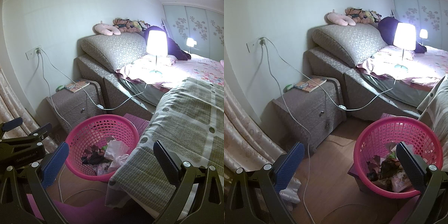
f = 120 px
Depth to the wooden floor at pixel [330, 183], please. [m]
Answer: ~0.680 metres.
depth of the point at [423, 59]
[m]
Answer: ~0.854 metres.
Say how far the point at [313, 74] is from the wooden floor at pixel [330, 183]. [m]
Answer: ~0.940 metres.
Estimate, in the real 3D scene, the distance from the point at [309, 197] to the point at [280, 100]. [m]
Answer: ~0.726 metres.
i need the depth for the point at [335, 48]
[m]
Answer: ~0.842 metres.
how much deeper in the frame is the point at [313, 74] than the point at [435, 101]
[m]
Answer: ~0.790 metres.
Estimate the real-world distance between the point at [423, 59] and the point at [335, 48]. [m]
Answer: ~0.899 metres.
